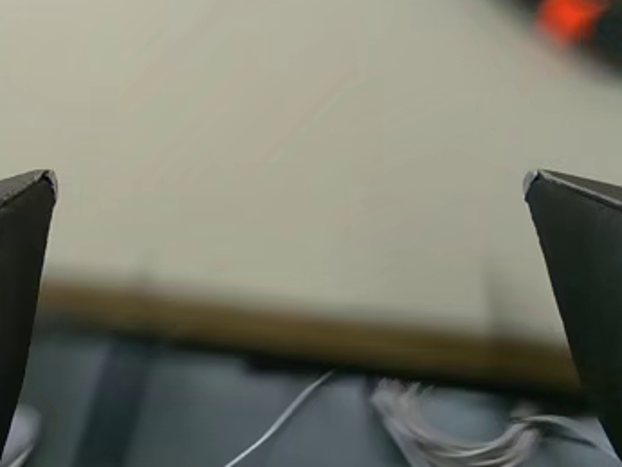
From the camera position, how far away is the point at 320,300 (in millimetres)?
139

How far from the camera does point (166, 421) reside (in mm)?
813

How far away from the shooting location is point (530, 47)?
0.604 ft

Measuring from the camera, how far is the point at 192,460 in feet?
2.661

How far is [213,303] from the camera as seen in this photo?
13.9 cm

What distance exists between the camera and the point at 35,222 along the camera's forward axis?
0.303 feet

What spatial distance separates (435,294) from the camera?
13.8 centimetres

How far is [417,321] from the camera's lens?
137 millimetres

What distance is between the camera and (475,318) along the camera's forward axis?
0.136 meters
